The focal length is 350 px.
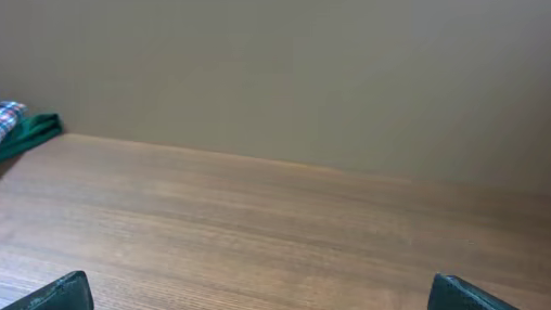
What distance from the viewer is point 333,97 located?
22.67 inches

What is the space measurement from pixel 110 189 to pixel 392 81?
457 millimetres

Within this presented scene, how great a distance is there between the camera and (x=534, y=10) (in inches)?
18.61

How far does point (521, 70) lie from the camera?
1.658 ft

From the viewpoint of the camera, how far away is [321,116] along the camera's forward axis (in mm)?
594

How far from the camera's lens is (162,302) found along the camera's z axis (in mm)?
326

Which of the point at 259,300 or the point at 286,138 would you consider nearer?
the point at 259,300

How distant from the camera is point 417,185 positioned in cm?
57.7

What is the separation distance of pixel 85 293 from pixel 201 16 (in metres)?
0.55

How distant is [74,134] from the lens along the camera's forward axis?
71.3 centimetres

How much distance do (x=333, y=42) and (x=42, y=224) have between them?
1.550 feet

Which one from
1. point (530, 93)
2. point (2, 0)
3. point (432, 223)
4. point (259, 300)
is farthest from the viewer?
point (2, 0)

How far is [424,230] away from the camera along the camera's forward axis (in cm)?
45.9

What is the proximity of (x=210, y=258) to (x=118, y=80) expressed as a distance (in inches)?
16.52

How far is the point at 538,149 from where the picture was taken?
21.42 inches

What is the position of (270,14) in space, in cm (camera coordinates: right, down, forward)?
(-0.7, -21.6, 54.3)

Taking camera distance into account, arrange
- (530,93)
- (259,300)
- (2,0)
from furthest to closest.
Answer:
(2,0), (530,93), (259,300)

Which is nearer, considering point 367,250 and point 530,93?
point 367,250

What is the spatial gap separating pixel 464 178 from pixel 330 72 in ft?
0.94

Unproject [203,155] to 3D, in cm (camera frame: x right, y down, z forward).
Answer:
(-13.3, 0.1, 64.7)

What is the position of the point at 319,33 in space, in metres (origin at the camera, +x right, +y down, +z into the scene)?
(0.067, -0.186, 0.539)

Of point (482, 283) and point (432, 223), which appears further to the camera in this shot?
point (432, 223)

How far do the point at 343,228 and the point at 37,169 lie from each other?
494mm
